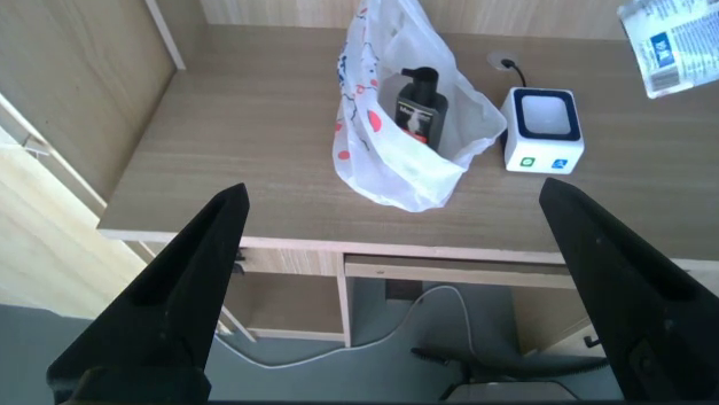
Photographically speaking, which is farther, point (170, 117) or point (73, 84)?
point (170, 117)

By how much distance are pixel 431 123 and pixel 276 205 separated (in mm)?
221

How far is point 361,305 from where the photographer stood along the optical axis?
43.63 inches

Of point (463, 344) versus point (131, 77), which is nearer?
point (131, 77)

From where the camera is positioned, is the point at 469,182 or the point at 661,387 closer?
the point at 661,387

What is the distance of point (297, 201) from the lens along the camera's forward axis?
1.620ft

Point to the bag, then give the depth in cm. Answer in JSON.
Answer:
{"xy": [405, 169], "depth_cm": 45.2}

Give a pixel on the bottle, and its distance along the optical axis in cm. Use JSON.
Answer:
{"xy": [419, 106], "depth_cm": 46.6}

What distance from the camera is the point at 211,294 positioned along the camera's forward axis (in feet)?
0.327

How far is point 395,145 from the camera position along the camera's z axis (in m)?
0.440

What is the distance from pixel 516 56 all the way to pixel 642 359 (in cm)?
69.8

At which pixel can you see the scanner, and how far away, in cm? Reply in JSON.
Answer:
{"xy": [542, 127], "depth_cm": 50.4}

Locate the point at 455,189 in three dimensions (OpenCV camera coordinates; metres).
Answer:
(0.127, -0.016, 0.512)

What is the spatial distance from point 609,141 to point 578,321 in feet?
1.271

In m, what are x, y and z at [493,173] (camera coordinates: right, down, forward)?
(0.183, -0.039, 0.529)

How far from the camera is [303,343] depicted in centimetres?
104.3

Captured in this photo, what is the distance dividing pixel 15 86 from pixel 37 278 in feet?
1.890

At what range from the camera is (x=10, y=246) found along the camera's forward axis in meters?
0.641

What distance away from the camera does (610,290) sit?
3.70 inches

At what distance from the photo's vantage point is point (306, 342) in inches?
41.14
